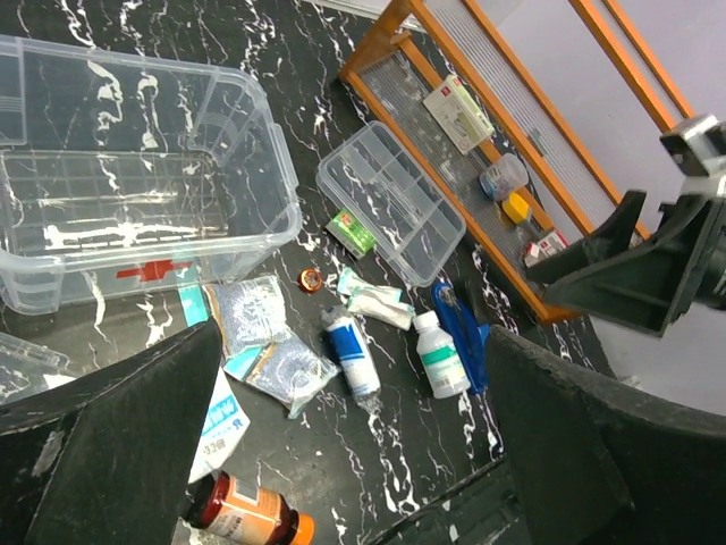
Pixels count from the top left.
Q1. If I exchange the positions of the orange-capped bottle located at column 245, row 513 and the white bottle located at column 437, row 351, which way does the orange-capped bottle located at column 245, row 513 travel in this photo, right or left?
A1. Right

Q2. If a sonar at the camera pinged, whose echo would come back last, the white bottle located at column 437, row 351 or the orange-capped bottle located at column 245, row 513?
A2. The white bottle

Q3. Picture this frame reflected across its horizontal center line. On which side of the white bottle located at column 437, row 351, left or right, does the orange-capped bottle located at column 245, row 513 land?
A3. Left

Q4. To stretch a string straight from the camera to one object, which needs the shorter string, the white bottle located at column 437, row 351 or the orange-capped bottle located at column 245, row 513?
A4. The orange-capped bottle

